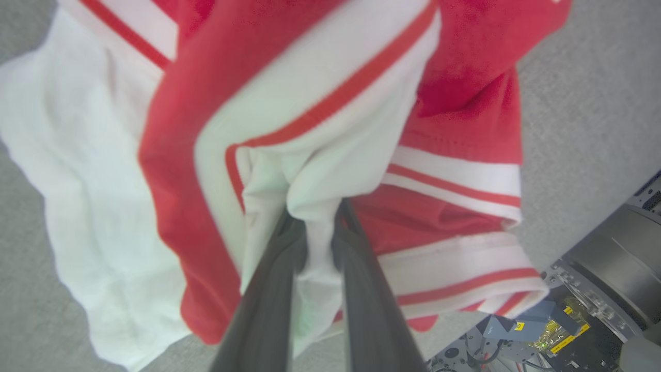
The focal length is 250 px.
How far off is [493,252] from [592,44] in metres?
0.088

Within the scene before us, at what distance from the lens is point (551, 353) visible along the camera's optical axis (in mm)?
448

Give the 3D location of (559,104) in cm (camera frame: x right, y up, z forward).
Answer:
(9.2, 3.0, 9.8)

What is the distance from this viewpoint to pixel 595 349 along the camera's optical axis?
0.421 meters

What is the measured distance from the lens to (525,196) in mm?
114

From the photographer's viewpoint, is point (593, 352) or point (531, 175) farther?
point (593, 352)

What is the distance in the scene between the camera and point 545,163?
4.23 inches

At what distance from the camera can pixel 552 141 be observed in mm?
104

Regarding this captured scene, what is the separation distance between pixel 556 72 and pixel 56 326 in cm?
25.0

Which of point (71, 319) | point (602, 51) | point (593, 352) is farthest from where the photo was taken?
point (593, 352)

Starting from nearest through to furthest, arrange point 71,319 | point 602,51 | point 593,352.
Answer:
1. point 602,51
2. point 71,319
3. point 593,352

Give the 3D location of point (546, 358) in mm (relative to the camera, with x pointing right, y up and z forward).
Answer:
(416, -349, 456)

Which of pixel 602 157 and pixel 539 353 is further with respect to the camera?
pixel 539 353

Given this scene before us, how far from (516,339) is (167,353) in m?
0.523

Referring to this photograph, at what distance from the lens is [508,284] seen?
0.310ft

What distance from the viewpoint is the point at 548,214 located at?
0.120 m

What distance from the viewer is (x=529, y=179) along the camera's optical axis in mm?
110

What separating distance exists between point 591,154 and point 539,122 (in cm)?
3.6

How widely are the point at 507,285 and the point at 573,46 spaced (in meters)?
0.094

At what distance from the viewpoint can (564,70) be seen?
93 mm

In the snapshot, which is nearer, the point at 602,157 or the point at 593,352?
the point at 602,157

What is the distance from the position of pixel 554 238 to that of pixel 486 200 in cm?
7.1

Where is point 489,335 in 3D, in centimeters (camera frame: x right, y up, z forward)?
(26.6, -26.3, 40.9)
